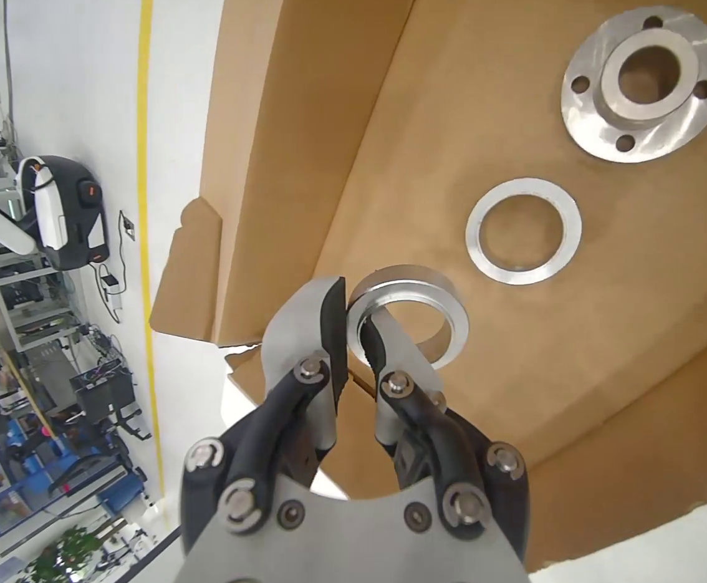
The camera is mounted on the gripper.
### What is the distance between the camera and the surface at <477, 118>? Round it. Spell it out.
fifteen centimetres

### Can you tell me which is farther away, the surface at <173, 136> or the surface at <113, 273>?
the surface at <113, 273>

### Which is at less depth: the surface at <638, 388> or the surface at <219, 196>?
the surface at <638, 388>

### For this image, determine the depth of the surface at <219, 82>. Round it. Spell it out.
thirty-one centimetres

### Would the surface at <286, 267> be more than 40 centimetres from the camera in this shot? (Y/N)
N

